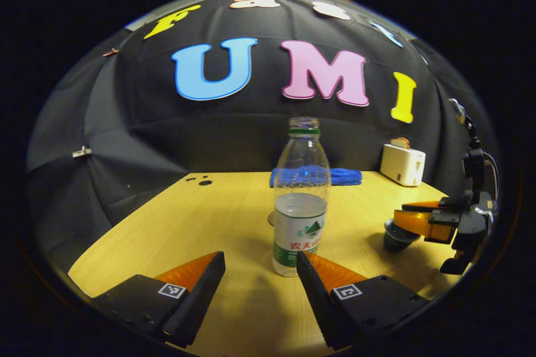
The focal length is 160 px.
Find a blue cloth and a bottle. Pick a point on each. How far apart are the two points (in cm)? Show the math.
Blue cloth: at (344, 177), depth ≈ 49.4 cm
Bottle: at (302, 172), depth ≈ 13.6 cm
Offset across the image ≈ 26.2 cm
Depth offset = 49.4 - 13.6 = 35.8 cm
Straight-line distance = √(offset across the image² + depth offset²) = √(26.2² + 35.8²) = 44.4 cm
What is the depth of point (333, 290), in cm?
6.7
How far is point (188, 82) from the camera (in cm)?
42.8
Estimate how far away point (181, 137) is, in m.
0.544
